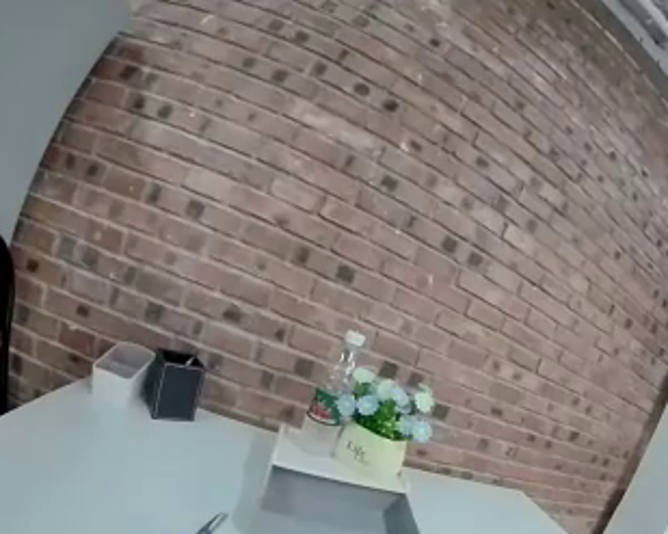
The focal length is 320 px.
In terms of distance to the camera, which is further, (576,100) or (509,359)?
(576,100)

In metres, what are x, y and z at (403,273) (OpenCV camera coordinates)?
(0.162, 0.012, 0.803)

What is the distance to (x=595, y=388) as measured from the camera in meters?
0.795

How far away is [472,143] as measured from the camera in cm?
83.9

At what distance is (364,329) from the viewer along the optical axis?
2.588 feet

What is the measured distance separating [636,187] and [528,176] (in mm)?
491

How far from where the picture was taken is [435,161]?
830 mm

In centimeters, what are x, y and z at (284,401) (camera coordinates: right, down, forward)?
(-13.2, 30.4, 76.7)

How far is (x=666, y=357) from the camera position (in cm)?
81.2

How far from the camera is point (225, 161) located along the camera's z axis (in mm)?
811

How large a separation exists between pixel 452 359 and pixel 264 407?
48.5 cm

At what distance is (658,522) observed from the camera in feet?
1.617

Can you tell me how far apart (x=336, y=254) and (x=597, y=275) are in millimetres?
806

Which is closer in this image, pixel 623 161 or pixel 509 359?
pixel 509 359

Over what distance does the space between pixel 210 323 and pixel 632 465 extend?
1.601 m

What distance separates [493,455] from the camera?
766 millimetres

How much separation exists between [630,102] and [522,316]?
0.950 meters

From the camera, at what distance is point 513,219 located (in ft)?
2.714

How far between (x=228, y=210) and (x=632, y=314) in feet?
4.167

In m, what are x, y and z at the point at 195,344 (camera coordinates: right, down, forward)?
(-0.320, 0.157, 0.775)

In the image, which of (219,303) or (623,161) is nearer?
(219,303)
